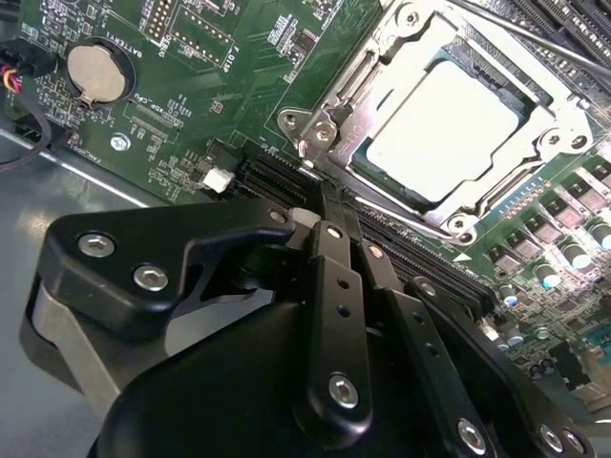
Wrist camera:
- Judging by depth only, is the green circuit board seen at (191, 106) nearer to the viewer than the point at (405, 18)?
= No.
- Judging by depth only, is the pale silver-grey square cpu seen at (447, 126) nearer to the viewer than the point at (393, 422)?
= No.
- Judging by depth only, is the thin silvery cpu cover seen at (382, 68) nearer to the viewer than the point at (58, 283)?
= No.
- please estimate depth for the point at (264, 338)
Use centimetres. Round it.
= 7
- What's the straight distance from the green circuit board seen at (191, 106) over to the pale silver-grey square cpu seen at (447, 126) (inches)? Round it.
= 4
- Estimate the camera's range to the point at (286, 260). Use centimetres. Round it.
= 11
